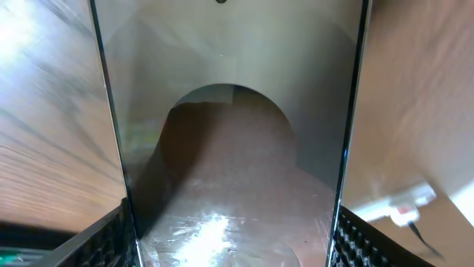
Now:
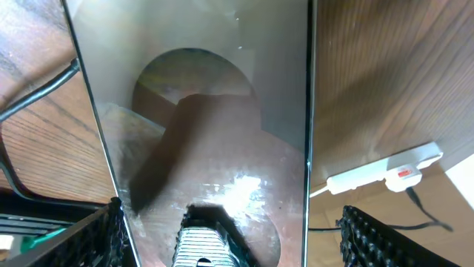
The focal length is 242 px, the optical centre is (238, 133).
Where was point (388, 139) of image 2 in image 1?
[386, 185]
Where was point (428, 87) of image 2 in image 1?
[407, 158]
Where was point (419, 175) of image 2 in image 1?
[417, 212]
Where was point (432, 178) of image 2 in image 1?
[438, 204]
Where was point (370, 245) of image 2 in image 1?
on the gripper
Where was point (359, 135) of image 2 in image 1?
[362, 187]
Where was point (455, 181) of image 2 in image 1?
[460, 207]
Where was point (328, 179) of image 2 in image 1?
hidden
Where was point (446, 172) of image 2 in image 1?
[452, 198]
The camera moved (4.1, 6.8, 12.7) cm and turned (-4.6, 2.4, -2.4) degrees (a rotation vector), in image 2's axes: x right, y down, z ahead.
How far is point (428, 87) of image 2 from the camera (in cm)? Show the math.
Same point in image 1: (407, 158)
Lens distortion: small
Corrected for the turn = (407, 158) rotated by (4.6, -2.4, 2.4) degrees = (391, 145)
Parallax in y = 145 − 87 = 58 px
Pixels from centre = 145 − 133 = 12 px
Depth = (focal length × move down − pixels from centre × move ahead) / parallax = (242 × 6.8 − 12 × 12.7) / 58 = (1645.6 − 152.4) / 58 = 1493.2 / 58 = 25.7 cm
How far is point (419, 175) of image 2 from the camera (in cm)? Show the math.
Same point in image 1: (417, 212)
Lens distortion: small
Corrected for the turn = (417, 212) rotated by (4.6, -2.4, 2.4) degrees = (395, 196)
Parallax in x = 395 − 419 = -24 px
Pixels from centre = 395 − 238 = 157 px
Depth = (focal length × move right − pixels from centre × move ahead) / parallax = (242 × 4.1 − 157 × 12.7) / (-24) = (992.2 − 1993.9) / (-24) = -1001.7 / (-24) = 41.7 cm
